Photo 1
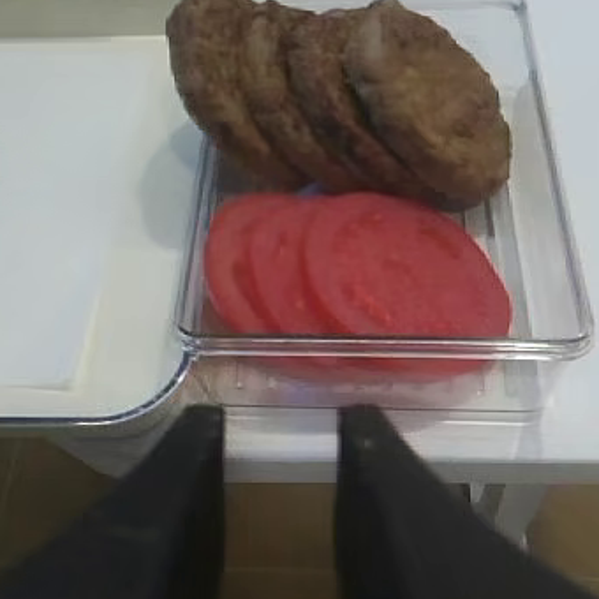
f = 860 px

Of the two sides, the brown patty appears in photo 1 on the right.
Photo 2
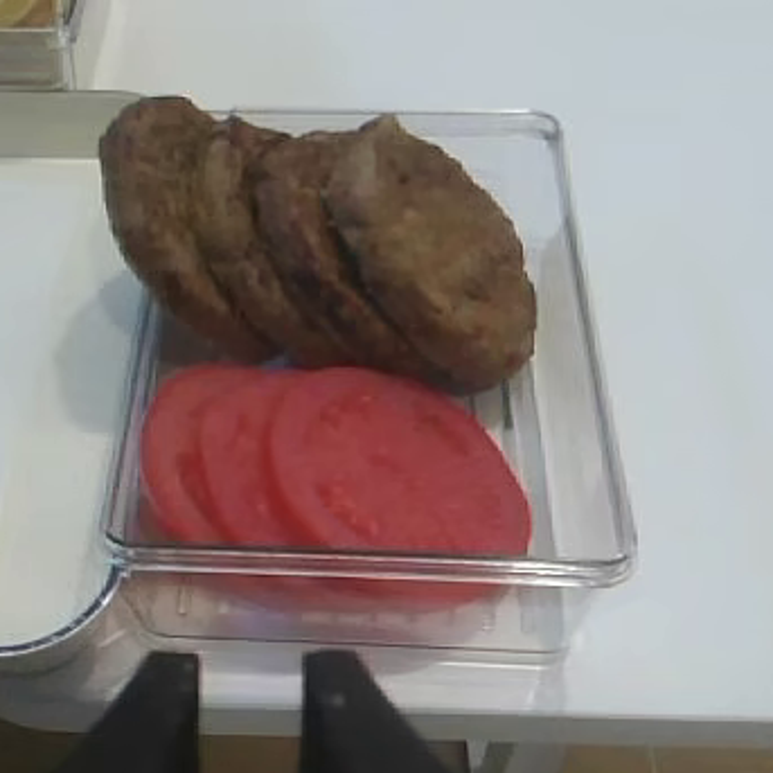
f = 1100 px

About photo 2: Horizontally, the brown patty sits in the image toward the left.
